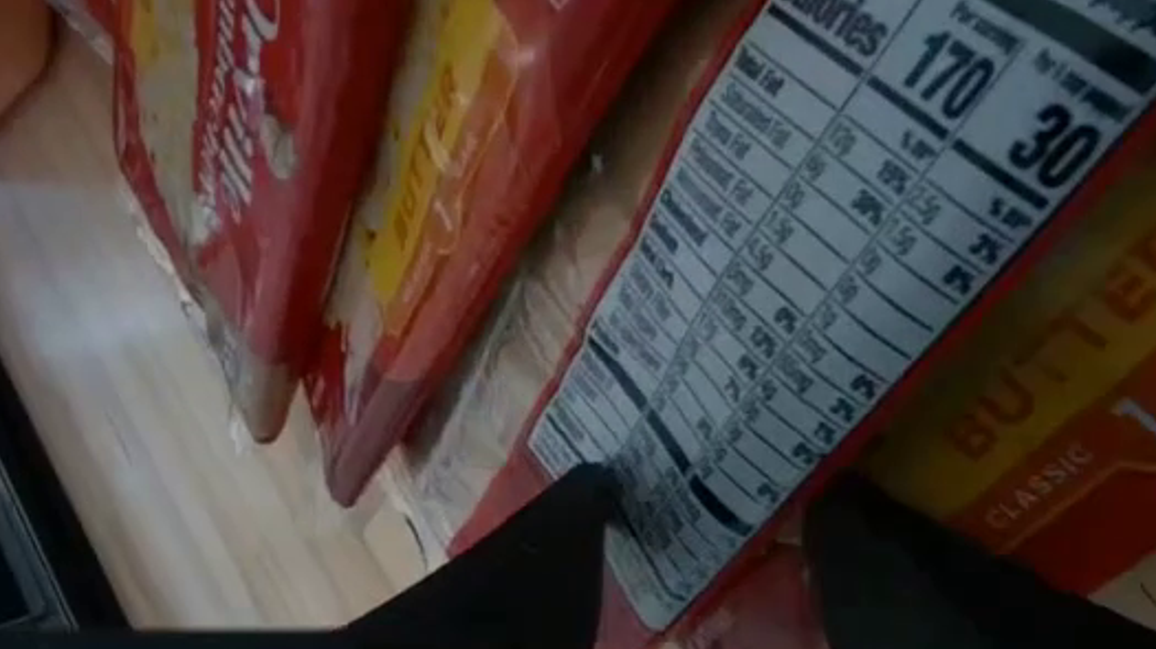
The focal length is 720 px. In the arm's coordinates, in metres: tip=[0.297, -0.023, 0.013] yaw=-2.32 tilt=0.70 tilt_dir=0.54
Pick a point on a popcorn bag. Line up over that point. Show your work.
Popcorn bag: pixel (258, 51)
Going straight down, the gripper lands at: (718, 500)
Offset right in the picture ≈ -0.079 m
Offset up in the picture ≈ 0.073 m
Picture right, in the arm's axes = (cos(yaw), sin(yaw)) = (cos(-2.32), sin(-2.32)) = (-0.681, -0.732)
Picture up, in the arm's axes = (-sin(yaw), cos(yaw)) = (0.732, -0.681)
Move = offset right · picture right + offset up · picture up = -0.079 · (-0.681, -0.732) + 0.073 · (0.732, -0.681) = (0.107, 0.008) m
Goal = tip + move = (0.297, -0.023) + (0.107, 0.008) = (0.404, -0.015) m
Distance to move = √(0.107² + 0.008²) = 0.107 m
Lined up to begin with (within 0.02 m)? 0.107 ≥ 0.02, so no
